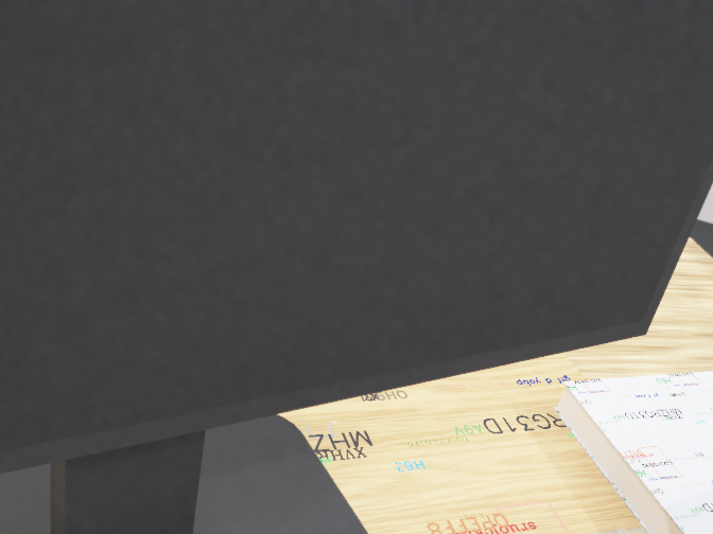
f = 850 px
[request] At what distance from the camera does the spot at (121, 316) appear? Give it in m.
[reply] 0.277 metres
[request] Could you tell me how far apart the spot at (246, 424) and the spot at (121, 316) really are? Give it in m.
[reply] 0.186 metres
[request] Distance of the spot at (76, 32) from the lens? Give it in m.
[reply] 0.222 metres
